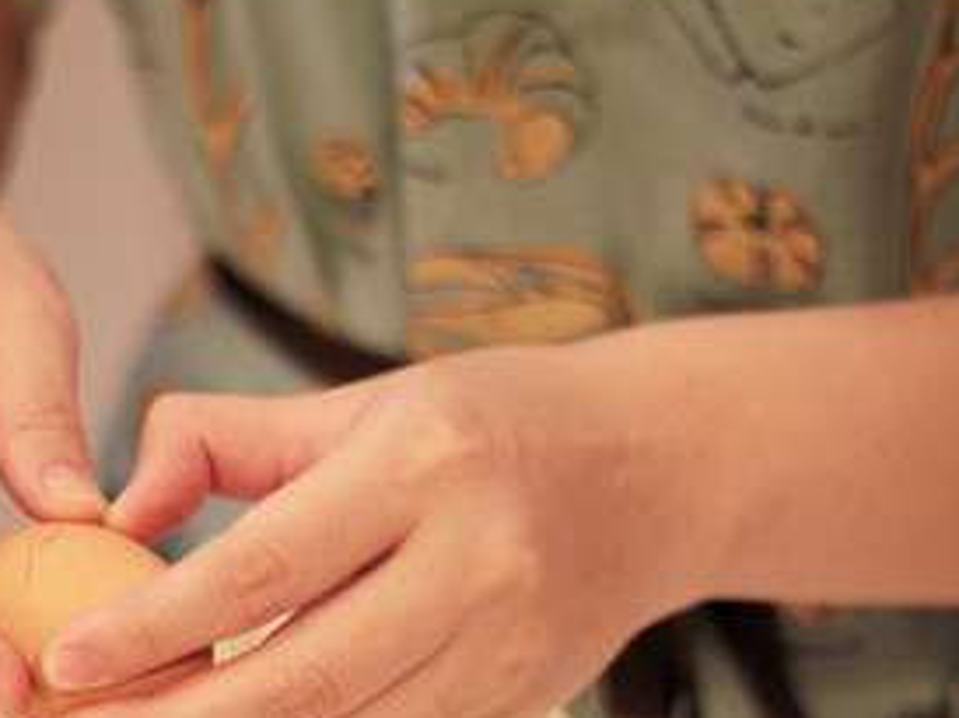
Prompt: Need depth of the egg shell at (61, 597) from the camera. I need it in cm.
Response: 97.8

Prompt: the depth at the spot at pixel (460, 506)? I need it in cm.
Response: 97.1

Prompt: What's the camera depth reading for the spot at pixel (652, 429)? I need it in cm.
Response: 103.5

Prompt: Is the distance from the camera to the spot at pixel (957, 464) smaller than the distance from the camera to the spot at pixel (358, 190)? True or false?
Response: true

